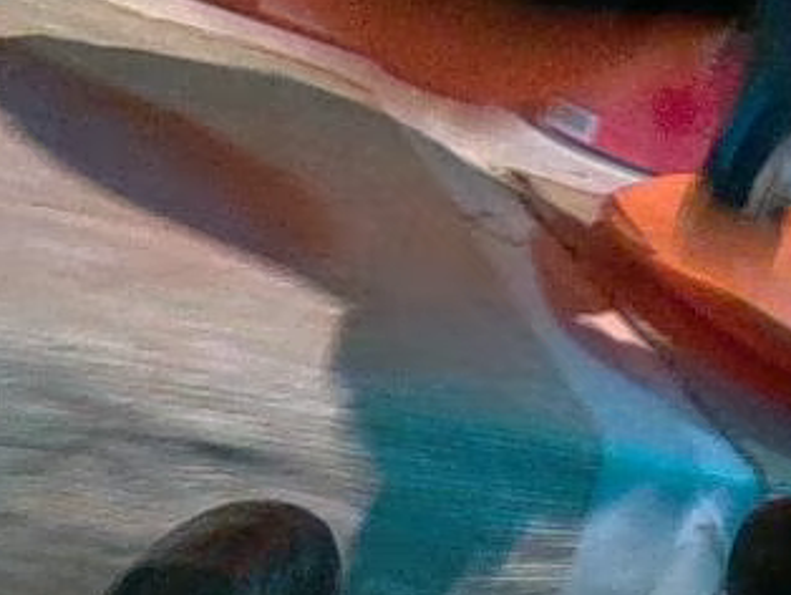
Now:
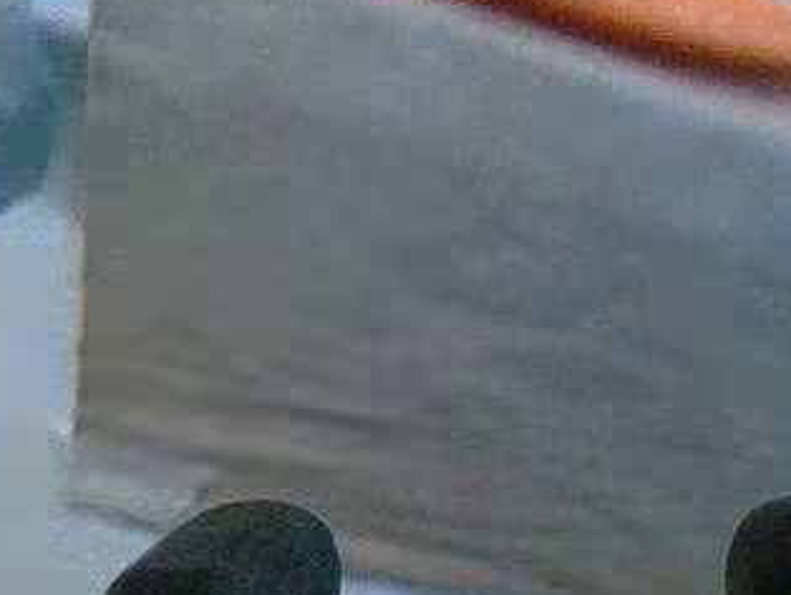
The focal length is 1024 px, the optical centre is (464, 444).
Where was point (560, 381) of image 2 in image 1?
out of view
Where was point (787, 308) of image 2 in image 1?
out of view
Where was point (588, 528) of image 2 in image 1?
out of view
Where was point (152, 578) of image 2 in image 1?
on the gripper
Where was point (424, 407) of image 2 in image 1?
out of view
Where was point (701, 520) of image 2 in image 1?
out of view
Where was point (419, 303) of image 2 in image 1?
out of view
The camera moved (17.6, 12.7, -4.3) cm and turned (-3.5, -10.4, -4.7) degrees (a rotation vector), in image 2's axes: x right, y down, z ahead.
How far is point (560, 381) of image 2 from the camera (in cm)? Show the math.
In image 1: out of view, so can't triangulate
Depth by eye ≈ 30.4 cm
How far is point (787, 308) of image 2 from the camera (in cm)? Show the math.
In image 1: out of view, so can't triangulate
Depth by eye ≈ 28.8 cm
